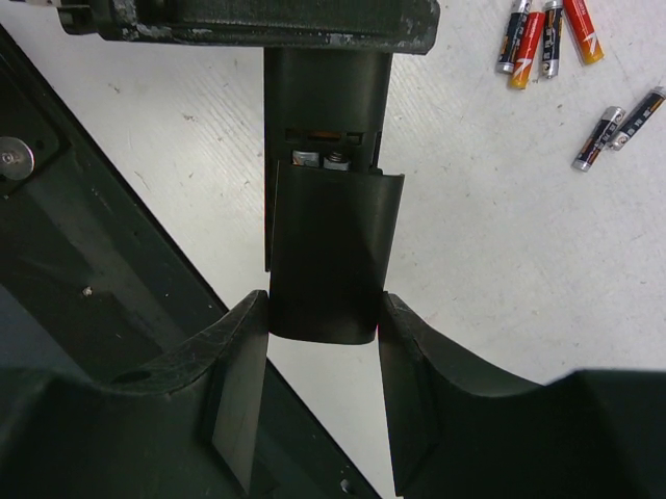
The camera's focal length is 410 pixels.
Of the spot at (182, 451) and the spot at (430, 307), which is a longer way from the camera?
The spot at (430, 307), it's more distant.
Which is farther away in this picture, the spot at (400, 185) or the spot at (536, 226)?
The spot at (536, 226) lies farther out.
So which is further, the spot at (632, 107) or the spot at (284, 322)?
I think the spot at (632, 107).
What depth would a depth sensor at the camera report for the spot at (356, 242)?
Close to 0.132 m.
